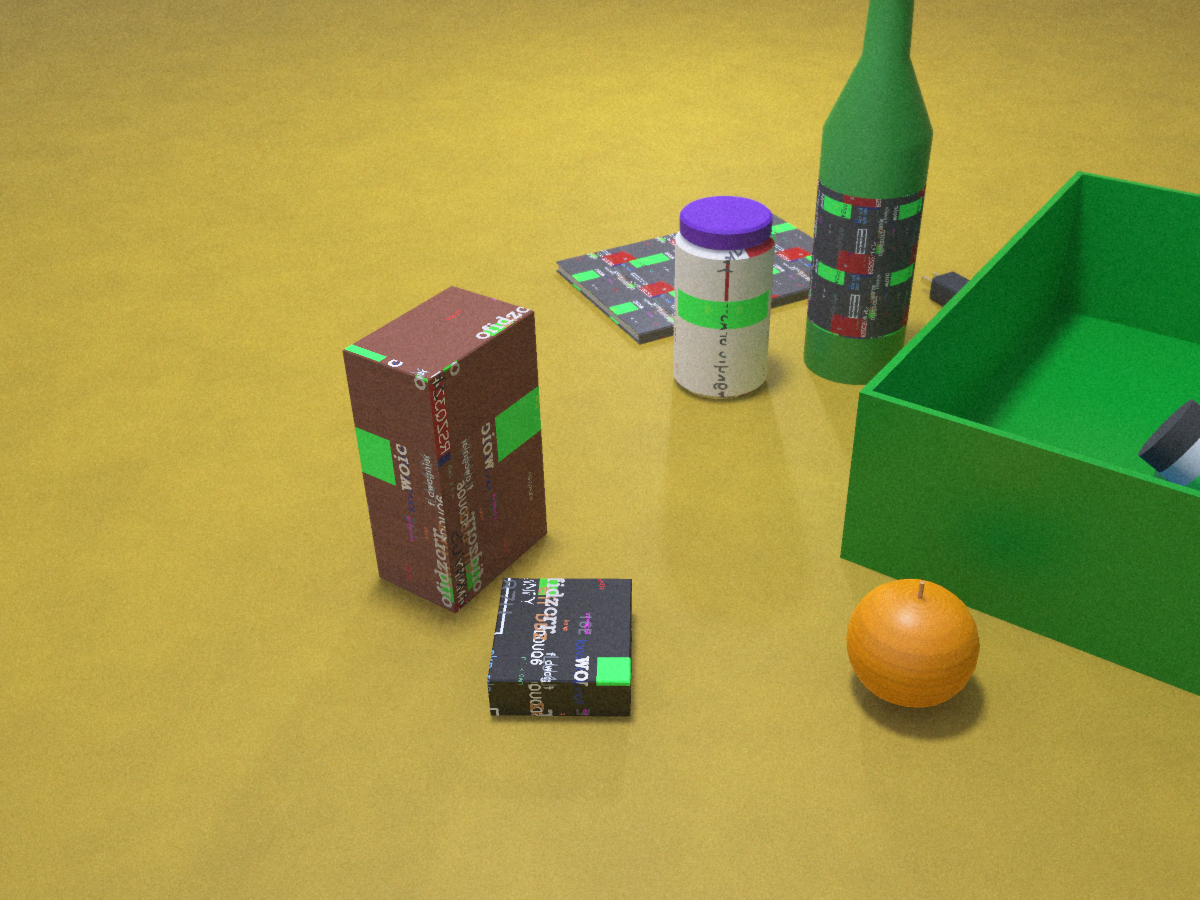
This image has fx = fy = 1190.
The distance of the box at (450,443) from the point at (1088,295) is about 0.596 m.
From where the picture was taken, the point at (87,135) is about 1.421 m away.
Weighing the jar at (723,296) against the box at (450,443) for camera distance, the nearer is the box.
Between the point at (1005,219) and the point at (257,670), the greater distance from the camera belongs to the point at (1005,219).
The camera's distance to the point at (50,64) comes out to 1.671 m.
